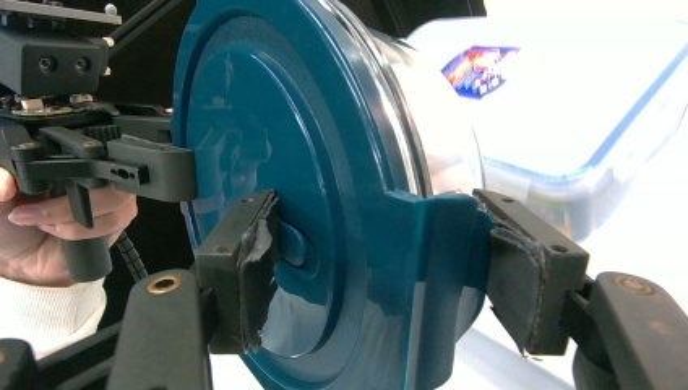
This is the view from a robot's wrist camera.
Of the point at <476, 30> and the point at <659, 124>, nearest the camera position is the point at <659, 124>.
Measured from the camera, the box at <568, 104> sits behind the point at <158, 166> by 2.6 cm.
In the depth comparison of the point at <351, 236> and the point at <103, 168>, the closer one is the point at <351, 236>.
